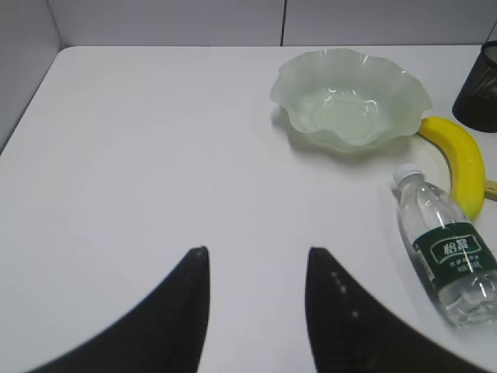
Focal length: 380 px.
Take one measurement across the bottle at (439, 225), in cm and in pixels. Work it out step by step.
Actual size ≈ 17.3 cm
Opposite edges: (410, 165), (486, 320)
Size in the image = √((486 − 410)² + (320 − 165)²) = 173 px
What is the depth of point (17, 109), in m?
0.537
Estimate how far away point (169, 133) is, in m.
0.531
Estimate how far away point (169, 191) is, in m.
0.458
